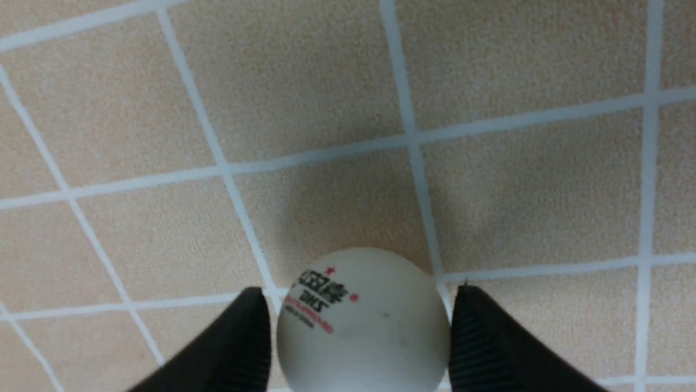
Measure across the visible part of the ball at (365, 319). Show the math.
Real span ≈ 3.5 cm
Edges: (278, 319), (447, 319)
Apparent span = 447 − 278 = 169 px
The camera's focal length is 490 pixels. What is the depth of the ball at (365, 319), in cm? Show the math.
Distance from the camera = focal length × real span ÷ apparent span = 490 × 3.5 ÷ 169 = 10.1 cm
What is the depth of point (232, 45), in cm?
10.0
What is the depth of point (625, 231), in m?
0.105
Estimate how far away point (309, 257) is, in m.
0.123
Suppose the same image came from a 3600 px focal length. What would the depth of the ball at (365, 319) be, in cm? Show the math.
Distance from the camera = focal length × real span ÷ apparent span = 3600 × 3.5 ÷ 169 = 74.6 cm
